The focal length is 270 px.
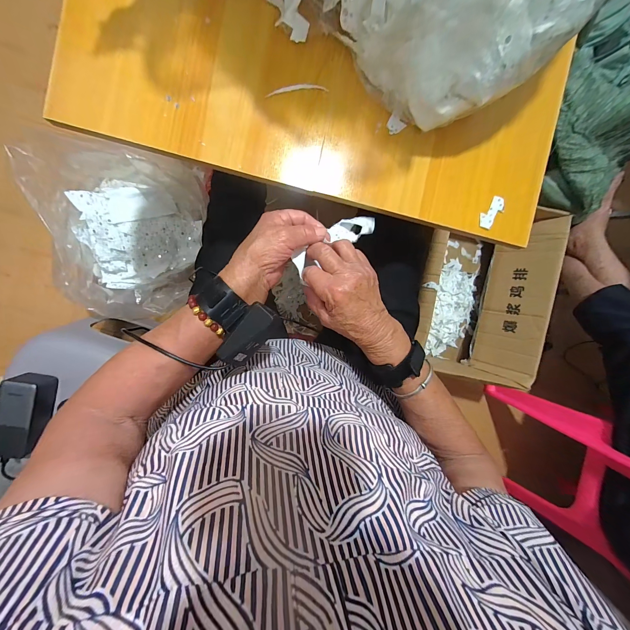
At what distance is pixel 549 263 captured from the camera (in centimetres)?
68.1

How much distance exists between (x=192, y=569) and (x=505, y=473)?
3.618ft

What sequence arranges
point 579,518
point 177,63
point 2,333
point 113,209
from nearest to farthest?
point 177,63 → point 113,209 → point 579,518 → point 2,333

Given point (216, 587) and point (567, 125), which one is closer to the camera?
point (216, 587)

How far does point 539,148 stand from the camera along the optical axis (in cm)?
35.1

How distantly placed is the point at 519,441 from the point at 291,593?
0.977m

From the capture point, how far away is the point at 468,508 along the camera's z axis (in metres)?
0.209

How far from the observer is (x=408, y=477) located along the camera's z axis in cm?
21.0

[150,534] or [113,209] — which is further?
[113,209]

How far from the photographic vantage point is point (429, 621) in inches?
5.36

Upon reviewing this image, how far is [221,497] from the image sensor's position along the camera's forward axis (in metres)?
0.168

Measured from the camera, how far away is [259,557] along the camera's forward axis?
14.1cm

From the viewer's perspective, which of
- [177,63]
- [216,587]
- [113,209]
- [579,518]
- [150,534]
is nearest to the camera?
[216,587]

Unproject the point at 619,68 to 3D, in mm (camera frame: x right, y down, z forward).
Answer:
(690, -558, 610)

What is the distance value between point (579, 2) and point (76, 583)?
53.1cm

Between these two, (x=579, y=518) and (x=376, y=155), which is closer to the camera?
(x=376, y=155)

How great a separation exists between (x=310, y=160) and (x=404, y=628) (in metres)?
0.395

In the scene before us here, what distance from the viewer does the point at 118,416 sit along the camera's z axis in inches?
10.05

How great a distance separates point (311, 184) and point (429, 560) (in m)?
0.357

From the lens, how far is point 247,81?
310mm

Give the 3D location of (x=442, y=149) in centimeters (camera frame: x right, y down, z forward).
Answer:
(16.2, -21.1, 34.4)

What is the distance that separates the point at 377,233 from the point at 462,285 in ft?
1.742

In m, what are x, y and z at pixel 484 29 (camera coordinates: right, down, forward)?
(0.150, -0.252, 0.238)
